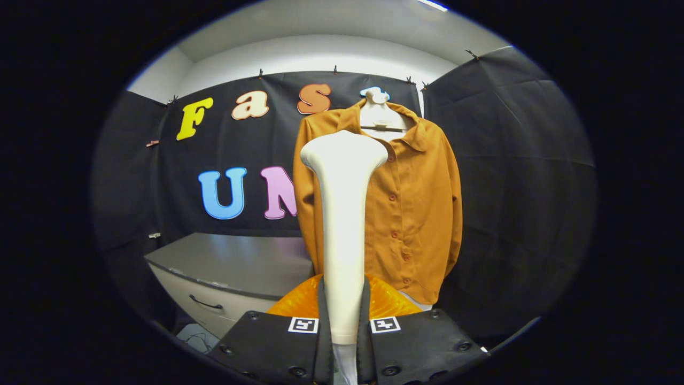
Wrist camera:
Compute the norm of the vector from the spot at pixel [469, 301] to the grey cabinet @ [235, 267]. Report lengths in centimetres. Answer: I get 106 cm.
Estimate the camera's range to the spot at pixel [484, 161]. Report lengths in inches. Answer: Roughly 26 in from the viewpoint.
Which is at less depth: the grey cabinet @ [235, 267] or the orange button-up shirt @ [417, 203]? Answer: The closer one is the grey cabinet.
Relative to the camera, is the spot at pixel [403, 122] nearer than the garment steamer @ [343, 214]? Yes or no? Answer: no
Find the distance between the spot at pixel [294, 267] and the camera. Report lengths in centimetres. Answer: 35 cm or so.
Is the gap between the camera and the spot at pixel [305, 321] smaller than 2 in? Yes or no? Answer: no
